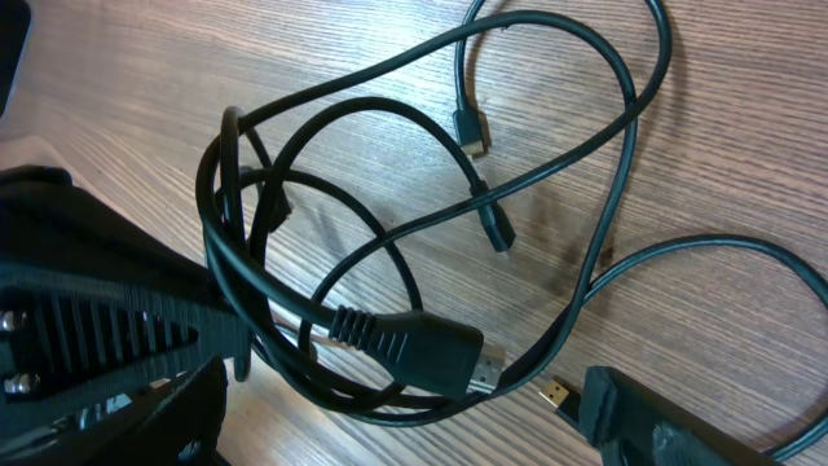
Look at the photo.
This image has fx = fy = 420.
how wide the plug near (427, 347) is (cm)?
Best guess: 2.1 cm.
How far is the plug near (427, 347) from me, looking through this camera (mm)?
119 mm, roughly.
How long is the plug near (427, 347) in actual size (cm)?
I'd put the plug near (427, 347) at 5.0 cm.
